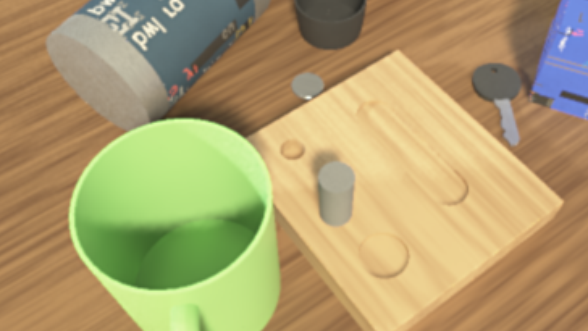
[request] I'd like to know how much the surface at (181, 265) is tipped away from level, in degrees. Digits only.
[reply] 0
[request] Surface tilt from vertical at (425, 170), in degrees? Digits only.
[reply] 90
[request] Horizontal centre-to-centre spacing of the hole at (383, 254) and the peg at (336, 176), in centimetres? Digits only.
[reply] 3.1
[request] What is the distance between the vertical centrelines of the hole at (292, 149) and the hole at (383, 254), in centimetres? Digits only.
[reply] 7.2
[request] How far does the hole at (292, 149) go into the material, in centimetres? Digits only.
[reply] 0.9
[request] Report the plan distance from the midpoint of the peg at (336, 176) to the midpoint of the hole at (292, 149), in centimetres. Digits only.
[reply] 4.2
